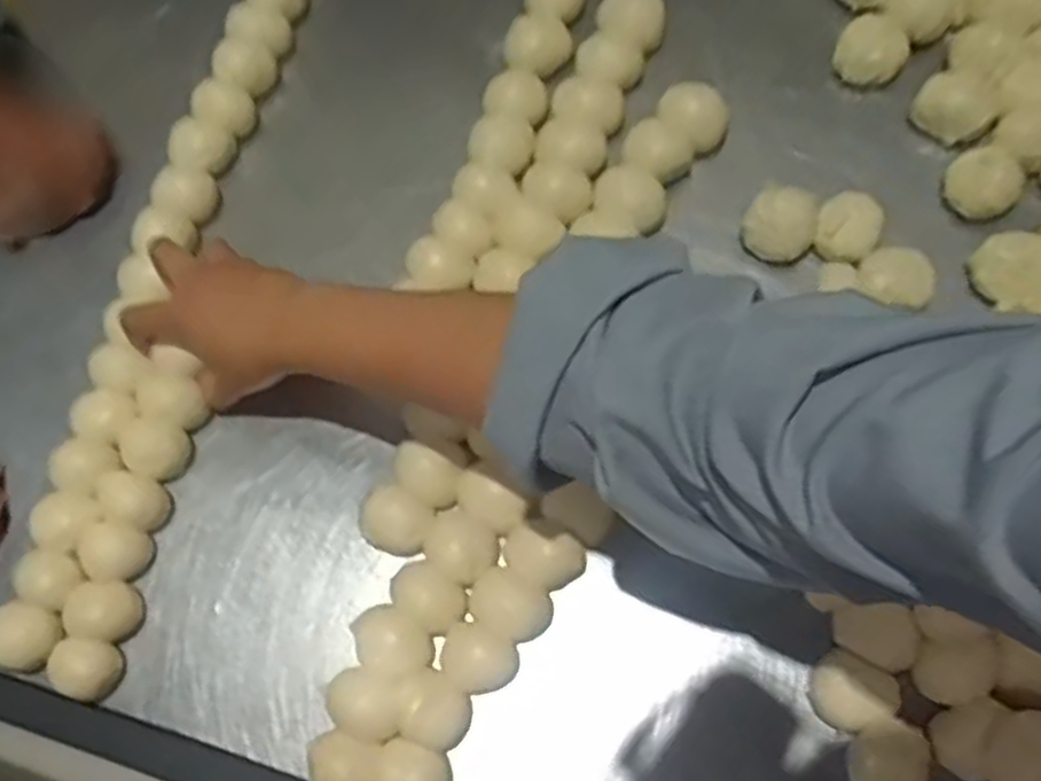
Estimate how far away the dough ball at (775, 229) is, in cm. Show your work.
Edge pixels: (740, 226), (816, 226)
Actual span ~ 4.9 cm
Apparent span = 816 - 740 = 76 px
Focal length ~ 870 px
Distance from the camera = focal length * actual span / apparent span = 870 * 4.9 / 76 = 56.1 cm
